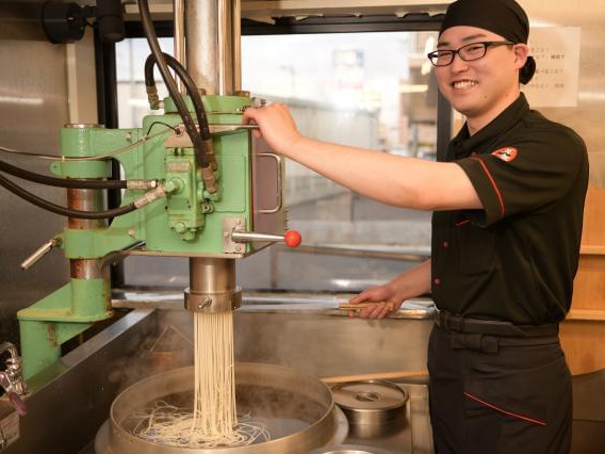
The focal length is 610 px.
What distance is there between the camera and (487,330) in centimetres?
169

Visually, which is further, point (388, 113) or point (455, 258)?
point (388, 113)

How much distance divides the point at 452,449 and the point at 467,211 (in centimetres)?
77

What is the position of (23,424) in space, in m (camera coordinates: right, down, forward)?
(-0.67, 0.47, 1.49)

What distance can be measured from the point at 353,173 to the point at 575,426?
1829mm

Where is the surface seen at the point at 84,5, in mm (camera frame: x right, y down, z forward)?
(-826, -839, 2351)

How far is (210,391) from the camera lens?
1.61 meters

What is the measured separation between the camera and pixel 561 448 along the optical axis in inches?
68.0

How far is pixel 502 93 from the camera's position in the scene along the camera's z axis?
5.61 feet

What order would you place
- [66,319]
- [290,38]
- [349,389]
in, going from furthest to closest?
[290,38] > [349,389] > [66,319]

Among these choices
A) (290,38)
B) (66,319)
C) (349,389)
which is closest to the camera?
(66,319)

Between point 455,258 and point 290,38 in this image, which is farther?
point 290,38

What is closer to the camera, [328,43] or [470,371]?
[470,371]

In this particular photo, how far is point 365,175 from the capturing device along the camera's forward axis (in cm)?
135

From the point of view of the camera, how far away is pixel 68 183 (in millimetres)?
1335

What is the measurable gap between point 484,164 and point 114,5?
1.24 meters

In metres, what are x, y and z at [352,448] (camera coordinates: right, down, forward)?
(0.12, 0.52, 1.45)

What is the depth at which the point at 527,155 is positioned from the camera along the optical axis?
56.8 inches

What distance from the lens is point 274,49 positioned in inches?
108

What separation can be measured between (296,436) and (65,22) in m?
1.71

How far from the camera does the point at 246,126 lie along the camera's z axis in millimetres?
1323

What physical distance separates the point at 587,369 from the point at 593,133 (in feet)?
3.10

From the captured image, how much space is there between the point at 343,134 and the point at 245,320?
96 cm
